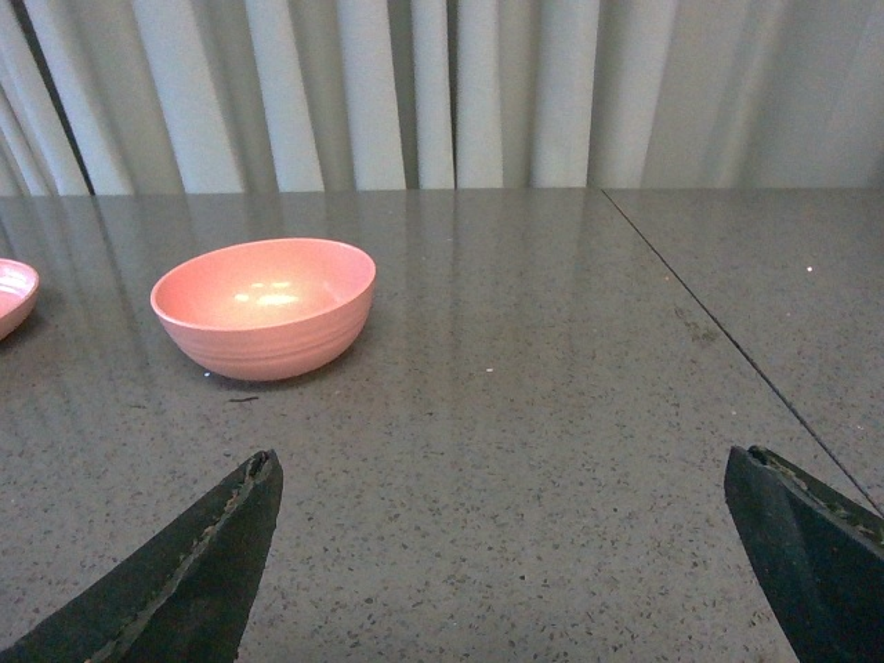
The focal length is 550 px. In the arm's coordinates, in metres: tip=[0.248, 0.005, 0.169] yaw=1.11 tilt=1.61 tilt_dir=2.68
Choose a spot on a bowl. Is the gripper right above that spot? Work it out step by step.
Bowl: pixel (268, 310)
Where the gripper would land: below the picture
Gap right in the picture ≈ -0.139 m
Gap up in the picture ≈ 0.287 m
Picture right, in the arm's axes = (cos(yaw), sin(yaw)) = (cos(1.11), sin(1.11)) = (0.445, 0.896)
Picture up, in the arm's axes = (-sin(yaw), cos(yaw)) = (-0.896, 0.445)
Move = gap right × picture right + gap up × picture up = -0.139 × (0.445, 0.896) + 0.287 × (-0.896, 0.445) = (-0.319, 0.003) m
New position = tip + move = (0.248, 0.005) + (-0.319, 0.003) = (-0.071, 0.008) m
Distance to move = √((-0.319)² + 0.003²) = 0.319 m
Lined up (within 0.02 m)? 0.319 ≥ 0.02, so no
